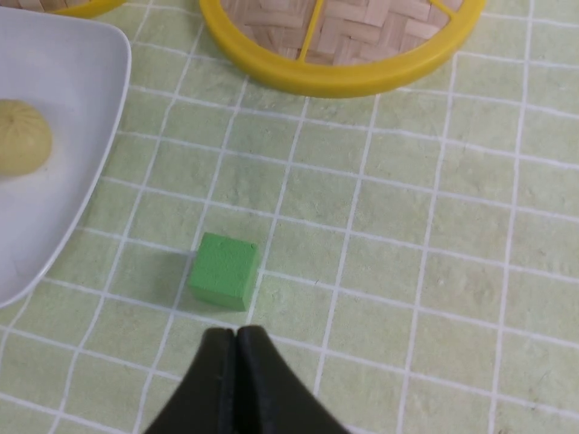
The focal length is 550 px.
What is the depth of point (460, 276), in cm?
34.0
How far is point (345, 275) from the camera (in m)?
0.350
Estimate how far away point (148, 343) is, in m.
0.346
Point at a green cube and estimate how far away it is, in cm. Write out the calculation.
Pixel: (222, 278)
Edges: (194, 264), (254, 279)
Size in pixels = √((254 - 194)² + (279 - 264)²) = 62 px
Real size ≈ 3.8 cm
Distance = focal length × real size / size in pixels = 550 × 3.8 / 62 = 33.7 cm
